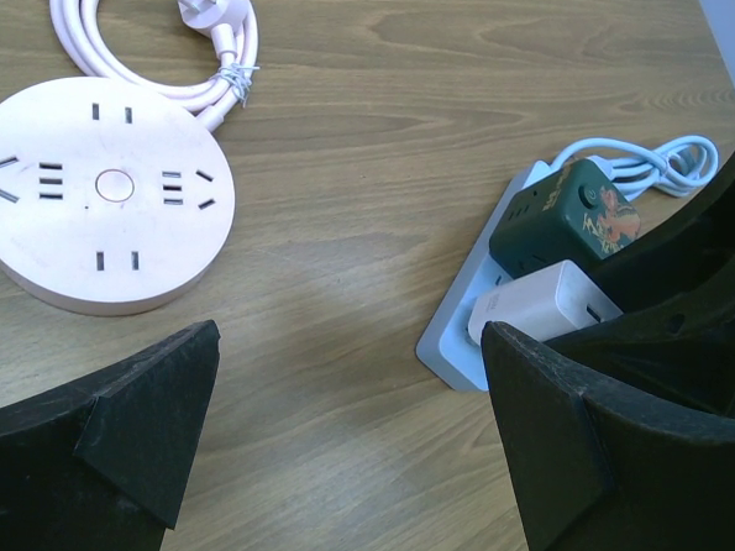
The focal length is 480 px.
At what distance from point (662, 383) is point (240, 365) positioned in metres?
0.185

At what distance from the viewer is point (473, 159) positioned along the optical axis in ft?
1.144

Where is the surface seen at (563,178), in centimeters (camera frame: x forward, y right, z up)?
(26.5, 10.8, 5.3)

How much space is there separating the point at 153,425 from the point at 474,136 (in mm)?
311

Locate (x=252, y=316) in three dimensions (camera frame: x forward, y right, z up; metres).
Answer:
(0.244, -0.058, -0.021)

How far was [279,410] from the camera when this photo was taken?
0.239 meters

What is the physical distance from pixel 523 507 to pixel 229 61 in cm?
24.4

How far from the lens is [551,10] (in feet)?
1.476

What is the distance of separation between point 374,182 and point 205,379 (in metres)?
0.191

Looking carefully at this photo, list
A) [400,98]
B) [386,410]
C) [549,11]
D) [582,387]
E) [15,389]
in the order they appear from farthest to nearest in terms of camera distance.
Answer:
[549,11]
[400,98]
[386,410]
[15,389]
[582,387]

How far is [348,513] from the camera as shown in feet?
0.796

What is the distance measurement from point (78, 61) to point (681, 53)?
0.628 metres

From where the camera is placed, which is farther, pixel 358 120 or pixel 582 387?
pixel 358 120

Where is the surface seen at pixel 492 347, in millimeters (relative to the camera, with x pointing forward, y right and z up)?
(144, 37, -22)

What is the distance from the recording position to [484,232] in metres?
0.322

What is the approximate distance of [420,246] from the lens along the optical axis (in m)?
0.306

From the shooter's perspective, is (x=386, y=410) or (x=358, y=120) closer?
(x=386, y=410)

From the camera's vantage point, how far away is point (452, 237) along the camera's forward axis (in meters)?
0.321

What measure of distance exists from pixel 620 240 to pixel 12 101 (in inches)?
11.57

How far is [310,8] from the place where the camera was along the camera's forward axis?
0.311 metres

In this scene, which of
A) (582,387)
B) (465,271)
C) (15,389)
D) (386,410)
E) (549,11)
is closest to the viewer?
(582,387)

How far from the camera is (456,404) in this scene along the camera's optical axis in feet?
0.950

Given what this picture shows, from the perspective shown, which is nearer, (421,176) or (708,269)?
(708,269)
